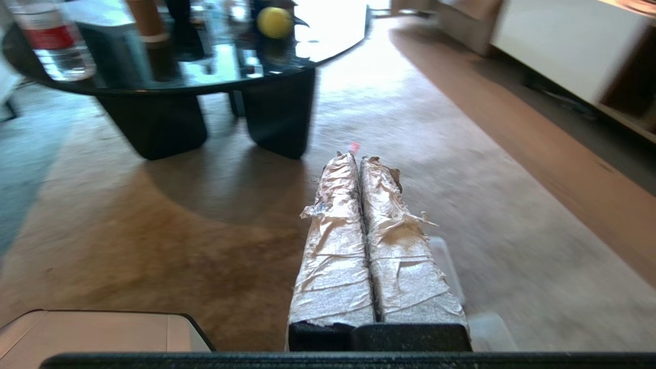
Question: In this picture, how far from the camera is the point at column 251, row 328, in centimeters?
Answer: 73.2

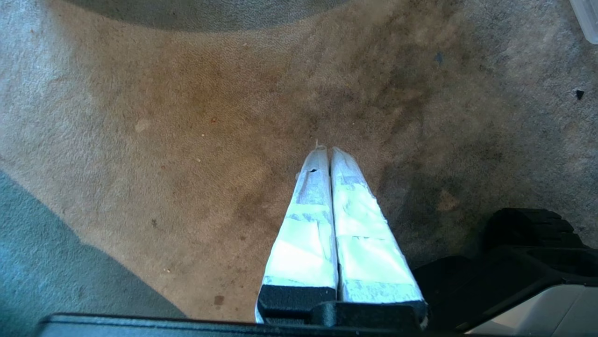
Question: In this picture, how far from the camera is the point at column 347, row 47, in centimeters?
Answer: 47.3

